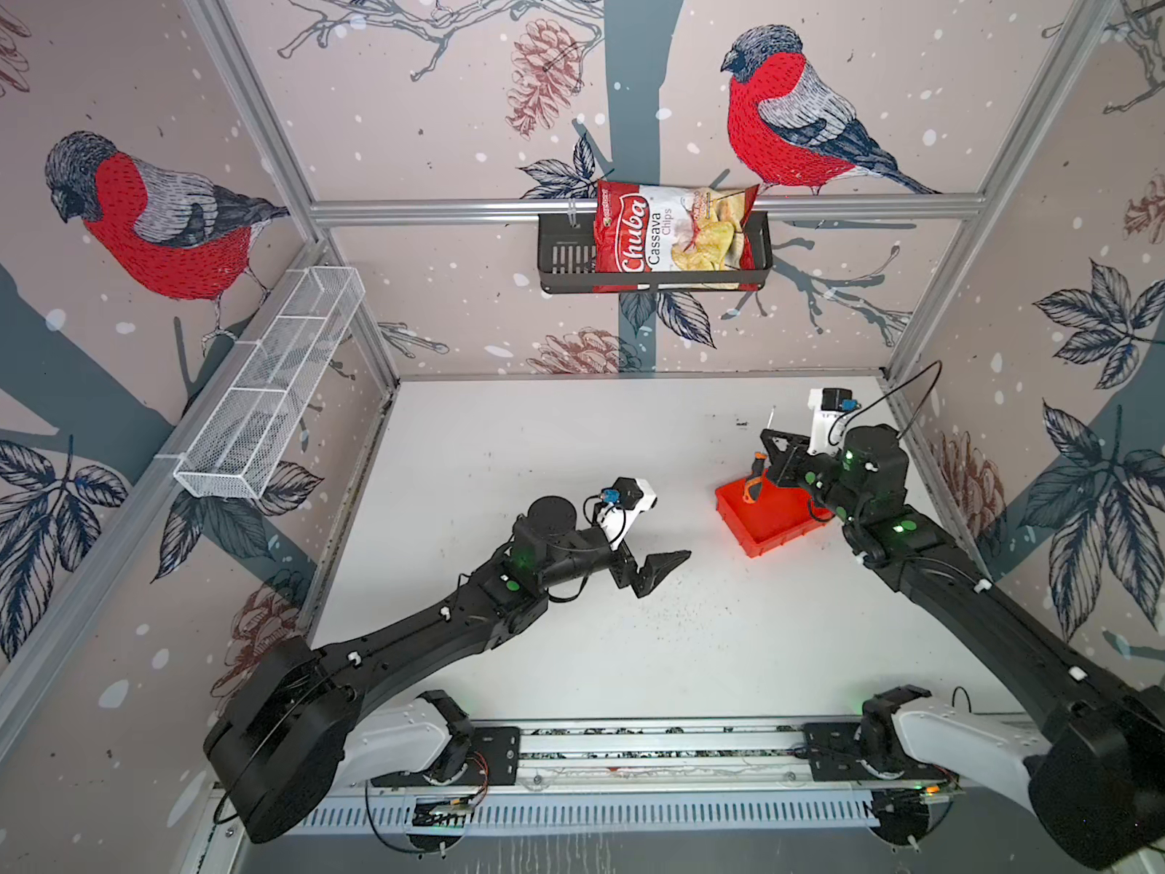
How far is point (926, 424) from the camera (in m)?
1.168
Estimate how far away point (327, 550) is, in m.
1.014
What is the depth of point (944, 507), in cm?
104.5
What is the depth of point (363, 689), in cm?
44.4
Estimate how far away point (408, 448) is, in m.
1.121
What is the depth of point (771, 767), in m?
0.738
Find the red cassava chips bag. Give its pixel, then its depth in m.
(668, 234), 0.890 m
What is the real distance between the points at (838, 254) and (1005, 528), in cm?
58.1
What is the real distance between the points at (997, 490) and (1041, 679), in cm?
61.4
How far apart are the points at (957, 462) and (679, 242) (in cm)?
70.8
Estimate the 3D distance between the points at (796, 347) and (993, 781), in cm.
88.7
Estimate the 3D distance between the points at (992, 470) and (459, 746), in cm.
97.7
